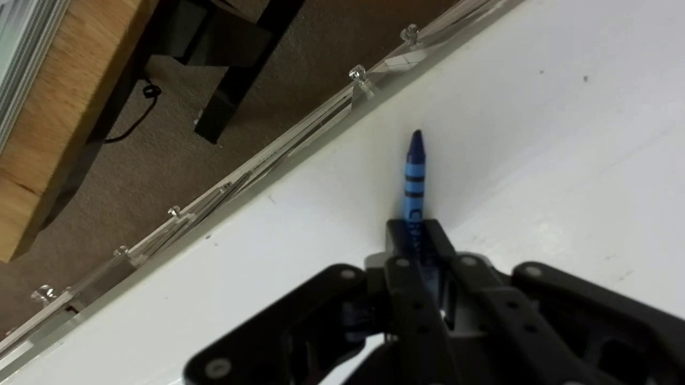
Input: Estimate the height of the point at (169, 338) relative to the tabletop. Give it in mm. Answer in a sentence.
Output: Measured up from the tabletop, the point at (169, 338) is at 0 mm.
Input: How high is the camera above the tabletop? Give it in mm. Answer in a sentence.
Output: The lens's height over the tabletop is 166 mm.
